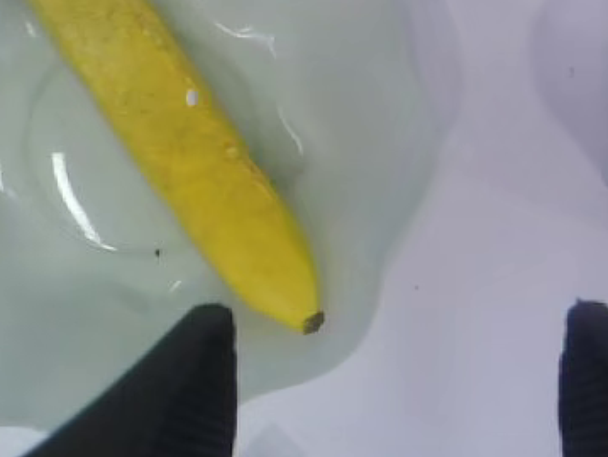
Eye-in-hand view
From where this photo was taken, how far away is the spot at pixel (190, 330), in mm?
approximately 111 mm
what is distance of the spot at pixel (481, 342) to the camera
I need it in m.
approximately 0.36 m
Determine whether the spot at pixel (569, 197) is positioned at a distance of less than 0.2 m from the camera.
no
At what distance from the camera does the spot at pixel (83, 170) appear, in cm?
approximately 35 cm
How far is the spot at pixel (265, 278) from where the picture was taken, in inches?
approximately 12 in
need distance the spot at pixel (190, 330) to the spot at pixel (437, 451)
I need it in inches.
approximately 11 in
